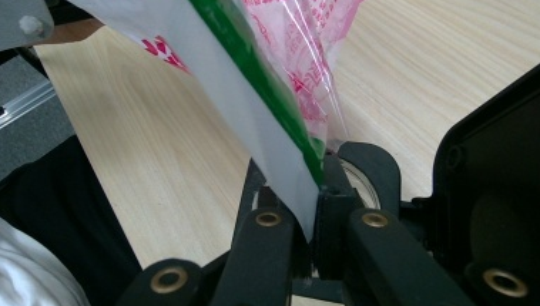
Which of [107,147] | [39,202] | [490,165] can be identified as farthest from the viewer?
[39,202]

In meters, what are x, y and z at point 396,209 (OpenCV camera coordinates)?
(0.057, 0.025, 0.137)

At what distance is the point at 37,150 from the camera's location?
1.049 m

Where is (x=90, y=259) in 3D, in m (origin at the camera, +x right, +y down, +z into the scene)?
(-0.182, 0.108, 0.317)

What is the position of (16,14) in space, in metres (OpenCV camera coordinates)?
(-0.075, -0.041, 0.093)

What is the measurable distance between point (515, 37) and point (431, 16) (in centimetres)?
6.9

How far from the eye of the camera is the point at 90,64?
321 mm

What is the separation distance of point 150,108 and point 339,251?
25.3 cm

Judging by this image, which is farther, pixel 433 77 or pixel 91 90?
pixel 91 90

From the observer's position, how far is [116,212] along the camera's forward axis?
0.829ft

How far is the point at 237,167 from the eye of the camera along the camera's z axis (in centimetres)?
24.9

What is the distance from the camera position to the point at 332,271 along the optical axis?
79 millimetres

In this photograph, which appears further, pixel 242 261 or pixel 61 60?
pixel 61 60

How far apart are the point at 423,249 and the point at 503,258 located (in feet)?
0.105

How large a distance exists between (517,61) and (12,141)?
4.513 feet

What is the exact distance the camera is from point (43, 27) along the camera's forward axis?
9.7 centimetres

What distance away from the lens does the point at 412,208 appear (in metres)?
0.136

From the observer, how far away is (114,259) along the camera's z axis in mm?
319

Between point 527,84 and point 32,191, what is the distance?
1.443ft

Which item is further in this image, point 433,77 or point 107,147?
point 107,147

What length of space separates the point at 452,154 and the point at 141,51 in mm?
300

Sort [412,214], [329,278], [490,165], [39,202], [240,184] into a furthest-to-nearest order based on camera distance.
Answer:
1. [39,202]
2. [240,184]
3. [412,214]
4. [490,165]
5. [329,278]

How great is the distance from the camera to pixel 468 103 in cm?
23.5
